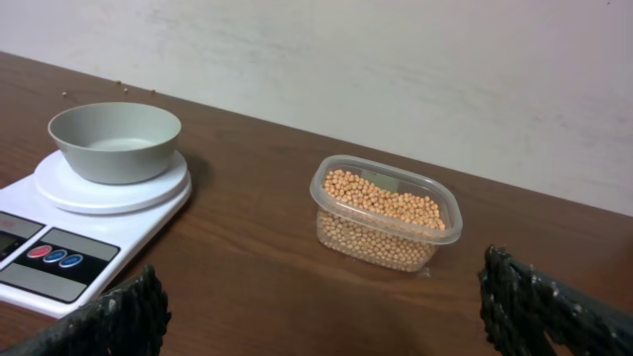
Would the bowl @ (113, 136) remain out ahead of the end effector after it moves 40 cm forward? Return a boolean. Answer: False
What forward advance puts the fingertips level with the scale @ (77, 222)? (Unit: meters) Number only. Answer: 0.170
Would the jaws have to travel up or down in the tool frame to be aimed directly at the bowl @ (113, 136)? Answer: down
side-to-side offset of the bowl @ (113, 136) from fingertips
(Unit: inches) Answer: 9.4 to the left
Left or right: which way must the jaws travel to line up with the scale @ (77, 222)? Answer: left
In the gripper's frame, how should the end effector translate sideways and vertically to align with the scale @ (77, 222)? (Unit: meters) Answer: 0.214 to the left, 0.086 down
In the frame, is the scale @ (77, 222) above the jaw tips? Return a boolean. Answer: True
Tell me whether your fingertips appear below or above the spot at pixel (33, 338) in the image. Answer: Above
